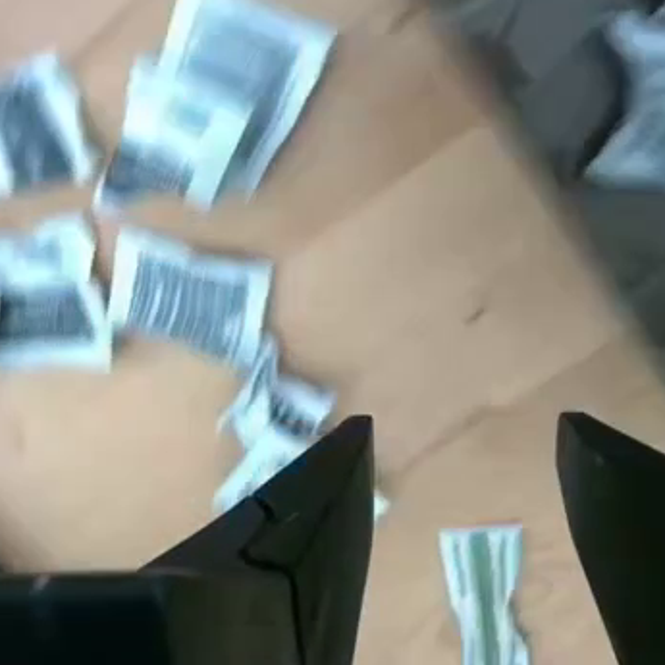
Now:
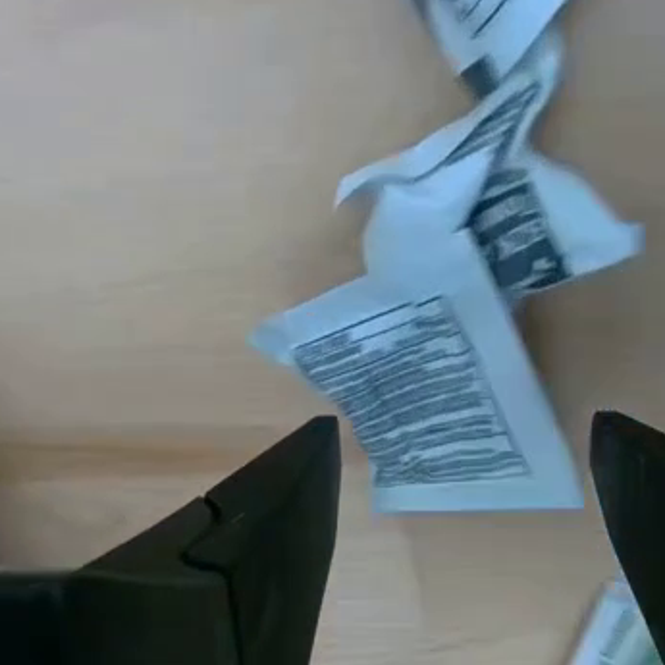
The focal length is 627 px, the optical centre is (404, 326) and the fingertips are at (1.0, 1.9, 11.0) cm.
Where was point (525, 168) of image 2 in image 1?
[280, 387]
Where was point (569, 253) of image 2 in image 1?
[310, 419]
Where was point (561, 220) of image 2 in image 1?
[302, 406]
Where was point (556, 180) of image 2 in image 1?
[293, 388]
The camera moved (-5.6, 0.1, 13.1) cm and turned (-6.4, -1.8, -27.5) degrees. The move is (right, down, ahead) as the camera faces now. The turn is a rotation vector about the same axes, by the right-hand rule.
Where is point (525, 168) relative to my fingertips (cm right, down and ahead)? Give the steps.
Match in image 1: (280, 387)
Lens distortion: small
Without the rotation = (280, 387) rotated by (6.4, 1.8, 27.5) degrees = (302, 260)
Disparity in x = 302 - 525 = -223 px
Pixels from centre = 302 - 404 = -102 px
Depth = (focal length × move right - pixels from centre × move ahead) / disparity = (627 × (-5.6) - (-102) × 13.1) / (-223) = (-3511.2 - (-1336.2)) / (-223) = -2175 / (-223) = 9.8 cm
Right of the camera = (x - centre x) × depth / focal length = (525 - 404) × 9.8 / 627 = 1.9 cm
Down from the camera = (y - centre y) × depth / focal length = (168 - 326) × 9.8 / 627 = -2.5 cm
Offset = (right, down, depth) - fingertips = (1.9, -2.5, 9.8) - (1.0, 1.9, 11.0) = (0.9, -4.4, -1.2) cm
Between the fingers? no
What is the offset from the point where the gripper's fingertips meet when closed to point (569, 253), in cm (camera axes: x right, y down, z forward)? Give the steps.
Match in image 1: (310, 419)
Lens distortion: small
Without the rotation = (310, 419) rotated by (6.4, 1.8, 27.5) degrees = (314, 302)
Disparity in x = 314 - 569 = -255 px
Pixels from centre = 314 - 404 = -90 px
Depth = (focal length × move right - pixels from centre × move ahead) / disparity = (627 × (-5.6) - (-90) × 13.1) / (-255) = (-3511.2 - (-1179)) / (-255) = -2332.2 / (-255) = 9.1 cm
Right of the camera = (x - centre x) × depth / focal length = (569 - 404) × 9.1 / 627 = 2.4 cm
Down from the camera = (y - centre y) × depth / focal length = (253 - 326) × 9.1 / 627 = -1.1 cm
Offset = (right, down, depth) - fingertips = (2.4, -1.1, 9.1) - (1.0, 1.9, 11.0) = (1.4, -3.0, -1.9) cm
Between the fingers? no
